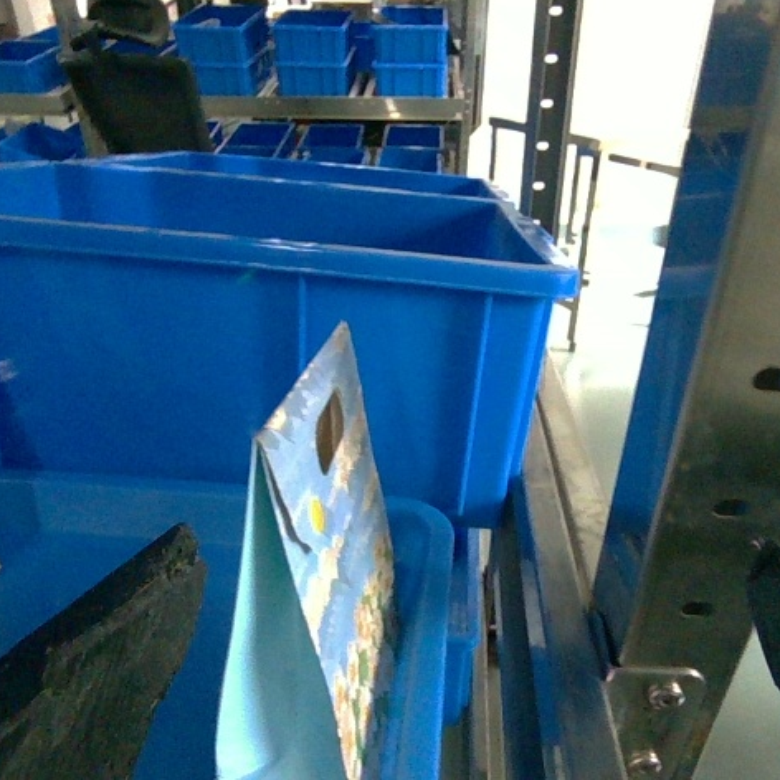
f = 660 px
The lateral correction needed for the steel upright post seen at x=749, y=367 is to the right.
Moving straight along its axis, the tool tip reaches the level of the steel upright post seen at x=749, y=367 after 10 cm.
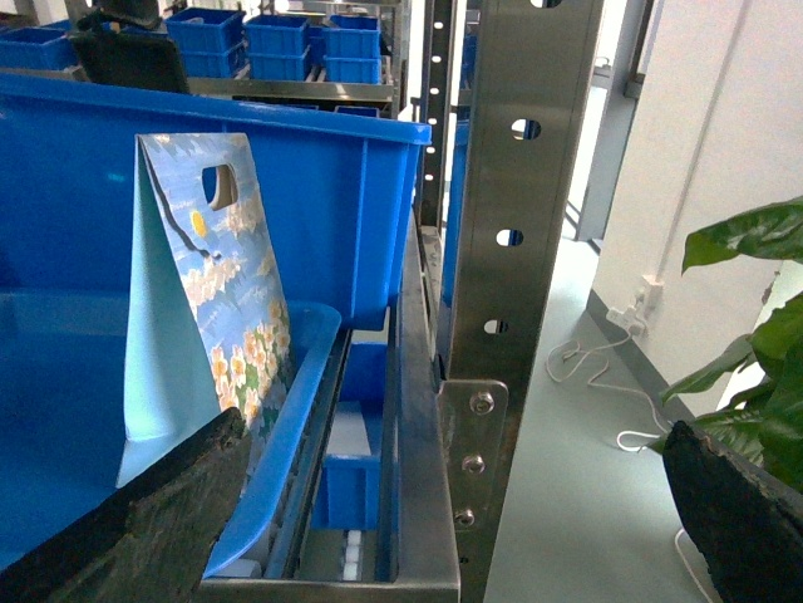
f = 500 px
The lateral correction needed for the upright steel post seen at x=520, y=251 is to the right.
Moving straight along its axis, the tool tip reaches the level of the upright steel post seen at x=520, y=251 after 15 cm.
